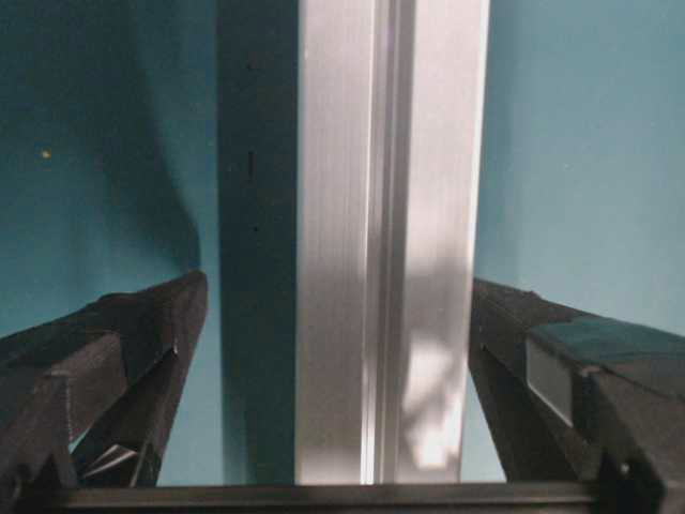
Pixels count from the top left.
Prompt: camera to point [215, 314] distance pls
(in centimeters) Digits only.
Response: 17.9

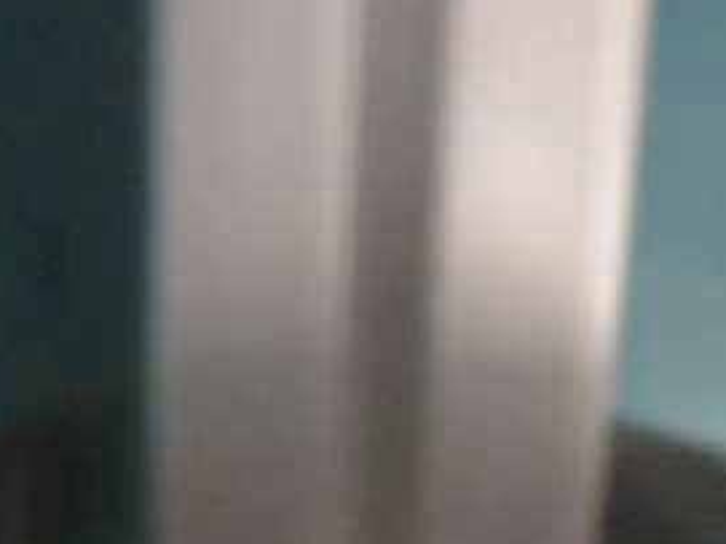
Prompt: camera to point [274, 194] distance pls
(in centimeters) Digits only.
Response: 11.4

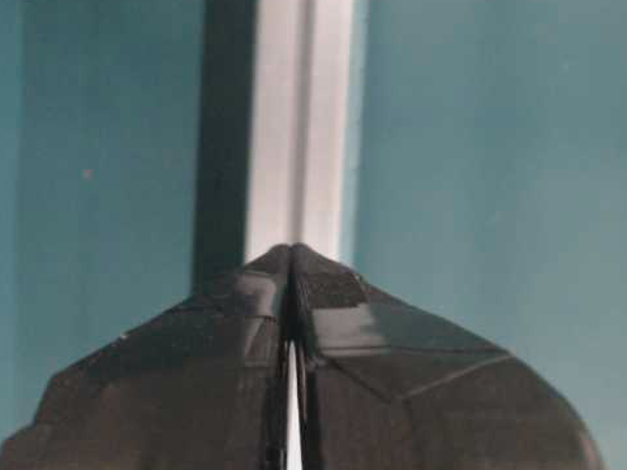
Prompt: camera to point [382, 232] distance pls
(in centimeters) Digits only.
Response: 33.1

